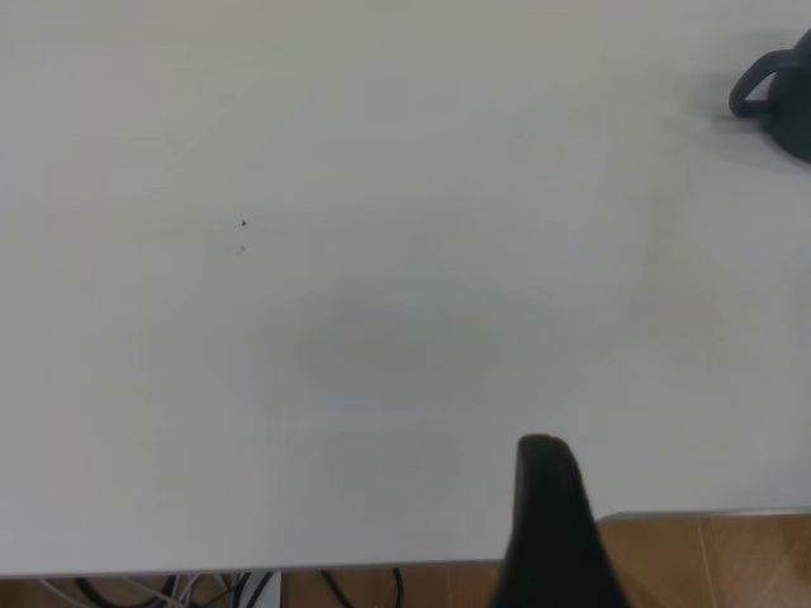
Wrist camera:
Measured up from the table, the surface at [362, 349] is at 0 millimetres.
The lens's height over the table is 472 millimetres.
